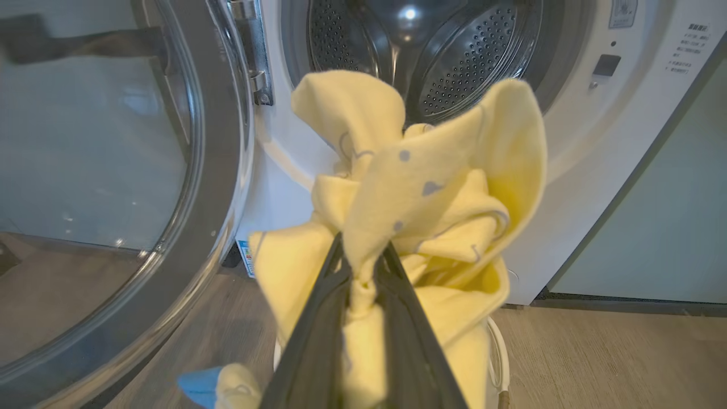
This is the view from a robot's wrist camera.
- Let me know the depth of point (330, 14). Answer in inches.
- 11.8 inches.
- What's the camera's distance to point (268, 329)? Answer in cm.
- 53.8 centimeters.
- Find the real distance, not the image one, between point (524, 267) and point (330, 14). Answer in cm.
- 49.4 centimeters.
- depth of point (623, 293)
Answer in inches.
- 20.5 inches.
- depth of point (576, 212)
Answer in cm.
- 40.8 centimeters.
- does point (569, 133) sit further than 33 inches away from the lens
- No.
